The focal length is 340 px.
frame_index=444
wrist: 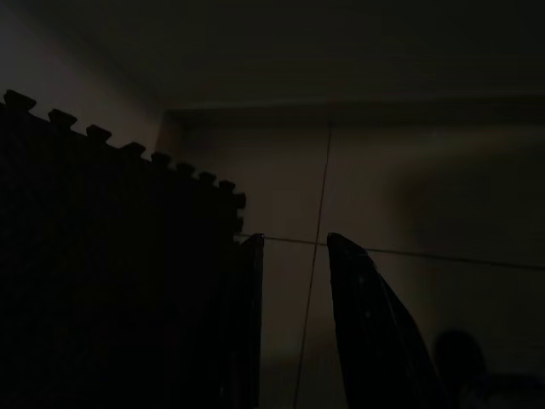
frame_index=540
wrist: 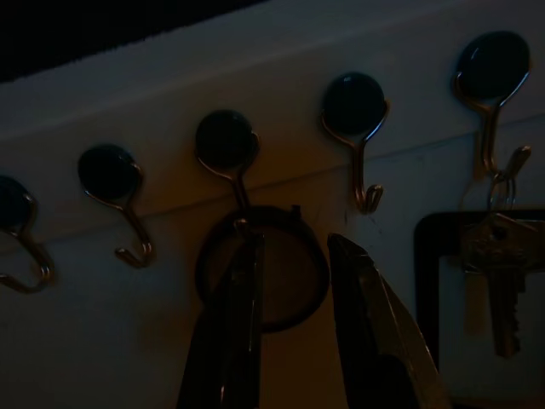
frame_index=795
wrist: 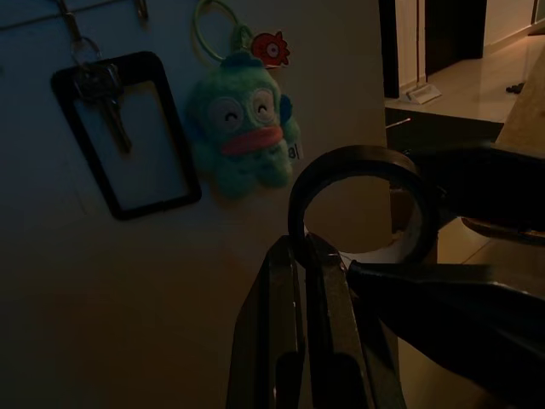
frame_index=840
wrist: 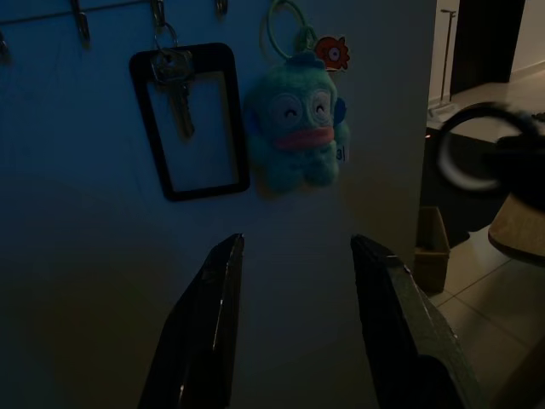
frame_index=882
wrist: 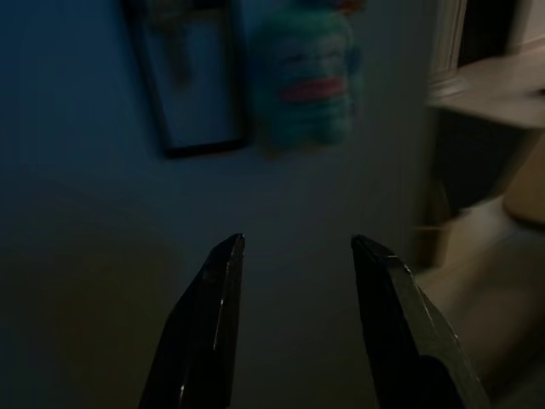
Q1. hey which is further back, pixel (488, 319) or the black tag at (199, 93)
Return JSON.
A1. {"result": "pixel (488, 319)"}

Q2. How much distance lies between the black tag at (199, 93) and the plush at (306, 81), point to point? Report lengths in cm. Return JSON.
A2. {"result_cm": 7.0}

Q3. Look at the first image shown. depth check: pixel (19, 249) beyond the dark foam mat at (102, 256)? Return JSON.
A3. {"result": false}

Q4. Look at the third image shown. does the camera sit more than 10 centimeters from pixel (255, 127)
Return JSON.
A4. {"result": true}

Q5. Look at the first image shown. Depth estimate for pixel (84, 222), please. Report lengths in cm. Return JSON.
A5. {"result_cm": 46.2}

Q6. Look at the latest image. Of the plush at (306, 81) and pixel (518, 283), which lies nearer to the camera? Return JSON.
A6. {"result": "plush at (306, 81)"}

